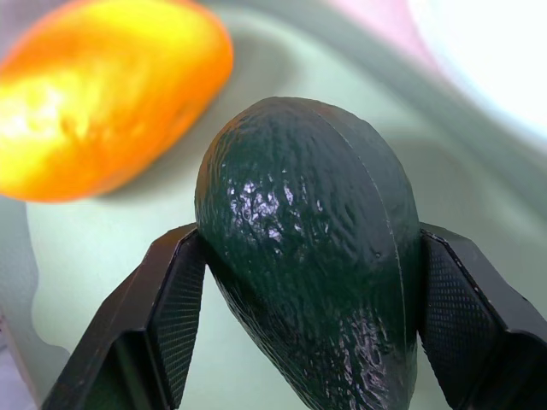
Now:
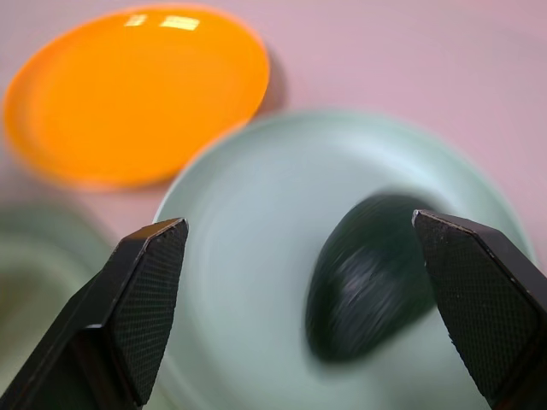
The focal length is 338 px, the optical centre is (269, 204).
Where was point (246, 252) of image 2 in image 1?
out of view
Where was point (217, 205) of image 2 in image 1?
out of view
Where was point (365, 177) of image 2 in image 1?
out of view
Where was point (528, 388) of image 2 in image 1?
on the gripper
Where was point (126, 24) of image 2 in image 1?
out of view
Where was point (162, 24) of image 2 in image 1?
out of view
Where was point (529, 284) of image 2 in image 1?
on the gripper
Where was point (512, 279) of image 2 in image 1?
on the gripper
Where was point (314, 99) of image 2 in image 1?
out of view
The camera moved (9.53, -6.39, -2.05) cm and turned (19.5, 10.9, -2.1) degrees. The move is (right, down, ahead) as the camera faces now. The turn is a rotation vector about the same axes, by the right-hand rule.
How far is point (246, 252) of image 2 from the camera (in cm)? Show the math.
Same point in image 1: out of view, so can't triangulate
Depth by eye ≈ 19.0 cm
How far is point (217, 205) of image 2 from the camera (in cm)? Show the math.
Same point in image 1: out of view, so can't triangulate
Depth by eye ≈ 20.5 cm
